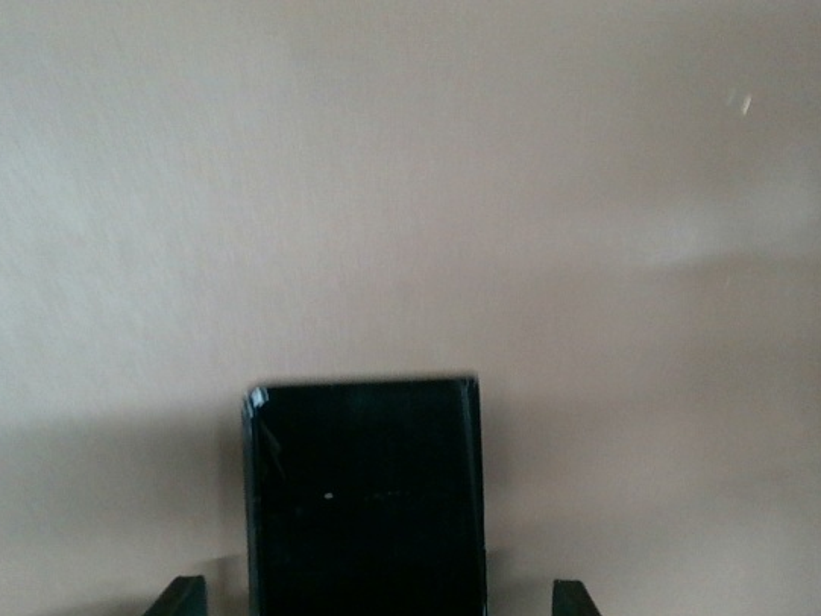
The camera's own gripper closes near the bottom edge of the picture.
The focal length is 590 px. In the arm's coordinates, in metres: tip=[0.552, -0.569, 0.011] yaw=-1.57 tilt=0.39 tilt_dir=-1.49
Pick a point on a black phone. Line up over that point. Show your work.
Black phone: pixel (369, 548)
Going straight down, the gripper lands at: (380, 593)
Offset right in the image ≈ -0.004 m
Offset up in the image ≈ 0.015 m
Image right, in the arm's axes = (cos(yaw), sin(yaw)) = (cos(-1.57), sin(-1.57)) = (0.001, -1.000)
Image up, in the arm's axes = (-sin(yaw), cos(yaw)) = (1.000, 0.001)
Move = offset right · image right + offset up · image up = -0.004 · (0.001, -1.000) + 0.015 · (1.000, 0.001) = (0.015, 0.004) m
Target = tip + move = (0.552, -0.569) + (0.015, 0.004) = (0.567, -0.565) m
Length of the move = √(0.015² + 0.004²) = 0.016 m
Lined up to begin with (within 0.02 m)? 0.016 < 0.02, so yes
